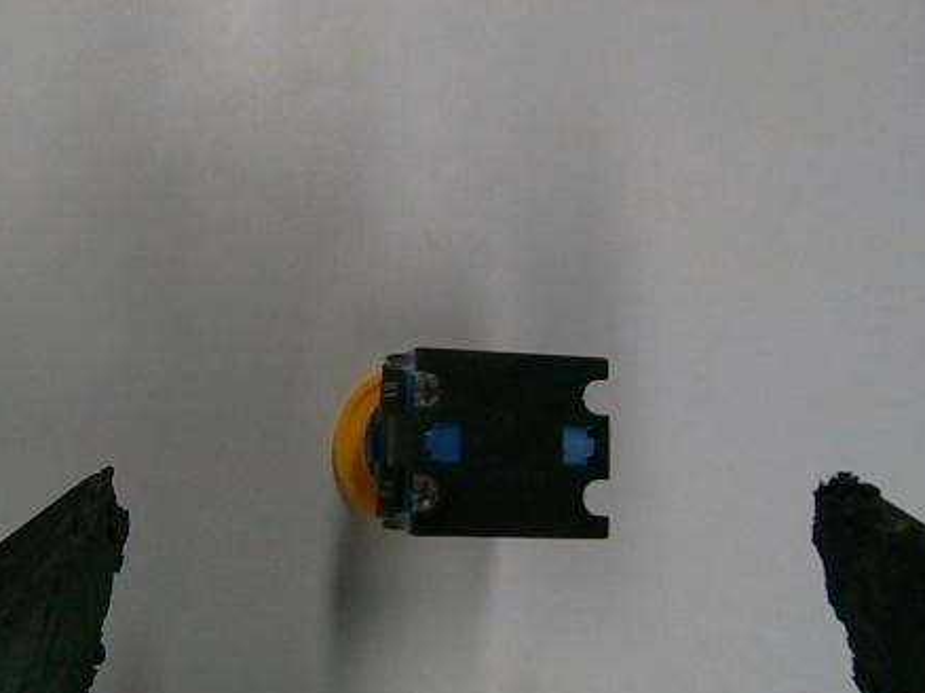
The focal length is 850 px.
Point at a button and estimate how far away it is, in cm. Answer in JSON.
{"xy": [501, 442], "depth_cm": 13.3}
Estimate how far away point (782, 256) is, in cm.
23.9
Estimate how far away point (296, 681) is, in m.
0.190
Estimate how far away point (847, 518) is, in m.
0.092
